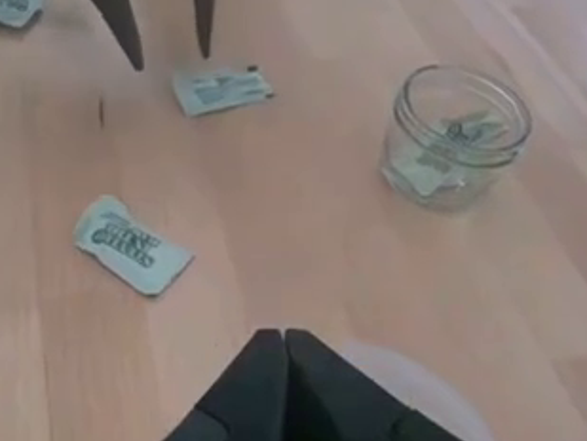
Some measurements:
Input: Checking: how far is point (399, 213) from my camera right now?
a. 0.757 m
b. 0.165 m
c. 0.353 m
Output: c. 0.353 m
Input: At what distance from the camera does point (359, 130) appear?
a. 0.392 m
b. 0.725 m
Output: a. 0.392 m
Input: Could you estimate how far point (242, 52) is from the camera?
a. 0.294 m
b. 0.420 m
Output: b. 0.420 m
